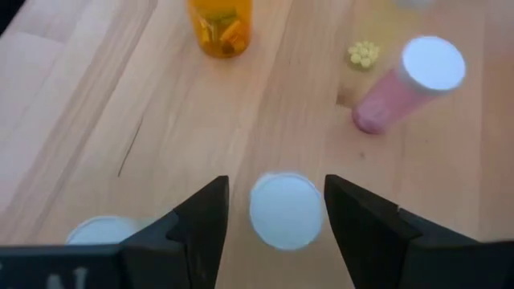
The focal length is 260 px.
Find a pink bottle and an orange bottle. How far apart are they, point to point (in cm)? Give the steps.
Pink bottle: at (409, 80), depth ≈ 10.8 cm
Orange bottle: at (221, 25), depth ≈ 14.5 cm
Gap across the image ≈ 9.3 cm
Depth gap = 14.5 - 10.8 = 3.7 cm
Straight-line distance = √(gap across the image² + depth gap²) = √(9.3² + 3.7²) = 10.0 cm
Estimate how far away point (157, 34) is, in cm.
17.4
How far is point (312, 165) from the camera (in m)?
0.152
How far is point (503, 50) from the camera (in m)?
0.190
